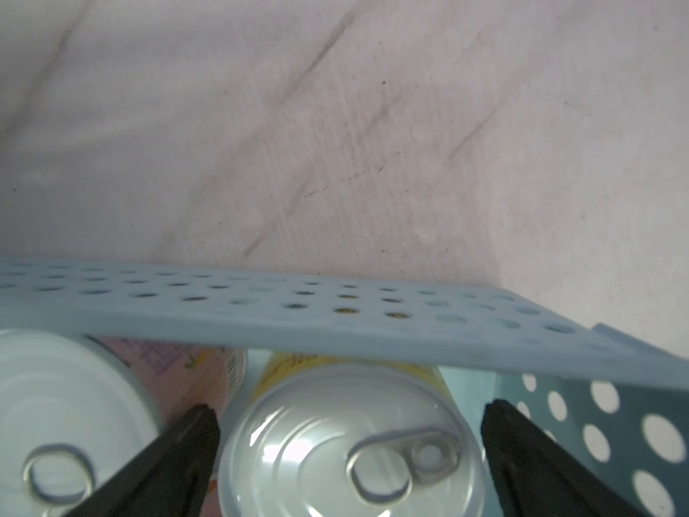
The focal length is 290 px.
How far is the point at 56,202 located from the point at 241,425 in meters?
0.140

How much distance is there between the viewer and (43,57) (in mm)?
130

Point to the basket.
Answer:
(297,309)

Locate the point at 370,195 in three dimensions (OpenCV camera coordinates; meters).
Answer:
(0.012, -0.027, 0.131)

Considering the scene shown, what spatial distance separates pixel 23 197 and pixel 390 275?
0.178m

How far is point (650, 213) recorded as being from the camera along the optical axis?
0.129 meters

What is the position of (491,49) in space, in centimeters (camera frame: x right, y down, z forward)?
(6.3, -8.3, 12.1)

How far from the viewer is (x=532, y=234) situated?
13.2 cm

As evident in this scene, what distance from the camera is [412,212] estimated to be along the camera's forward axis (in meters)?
0.132

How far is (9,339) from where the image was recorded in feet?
0.275

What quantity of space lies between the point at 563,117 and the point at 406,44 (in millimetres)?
74

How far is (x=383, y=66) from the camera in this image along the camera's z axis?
0.124 metres

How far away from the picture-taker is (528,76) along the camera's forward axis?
0.122m

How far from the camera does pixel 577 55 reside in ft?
0.393

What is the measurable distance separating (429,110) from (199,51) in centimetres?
10.4

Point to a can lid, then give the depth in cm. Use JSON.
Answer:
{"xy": [331, 451], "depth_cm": 8.5}

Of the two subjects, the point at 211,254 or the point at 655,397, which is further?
the point at 211,254

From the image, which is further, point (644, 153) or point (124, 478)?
point (644, 153)
